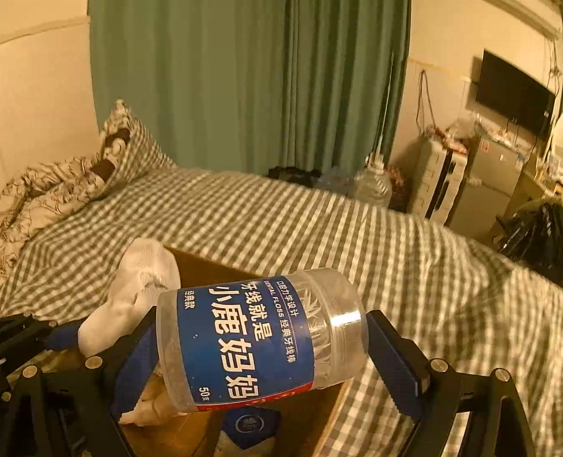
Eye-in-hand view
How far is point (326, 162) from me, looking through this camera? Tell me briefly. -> In camera coordinates, point (326, 162) has a depth of 216.0 centimeters.
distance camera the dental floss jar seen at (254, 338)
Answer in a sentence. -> In this image, the depth of the dental floss jar seen at (254, 338) is roughly 9.0 centimeters.
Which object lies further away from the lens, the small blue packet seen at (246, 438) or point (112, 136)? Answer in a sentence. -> Between the small blue packet seen at (246, 438) and point (112, 136), the more distant from the lens is point (112, 136).
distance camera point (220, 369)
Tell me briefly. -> Point (220, 369) has a depth from the camera of 8.3 centimeters.
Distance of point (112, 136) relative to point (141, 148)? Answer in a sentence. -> Measured in 3D, the distance from point (141, 148) to point (112, 136) is 10.5 centimeters.
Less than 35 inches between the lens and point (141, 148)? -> yes
